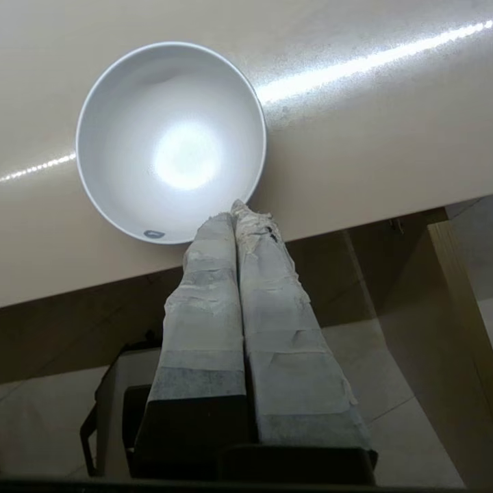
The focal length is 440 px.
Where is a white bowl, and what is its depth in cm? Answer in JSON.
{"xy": [170, 139], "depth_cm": 29.5}
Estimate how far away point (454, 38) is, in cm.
26.8
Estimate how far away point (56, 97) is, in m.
0.328
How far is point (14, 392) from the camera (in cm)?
151.8
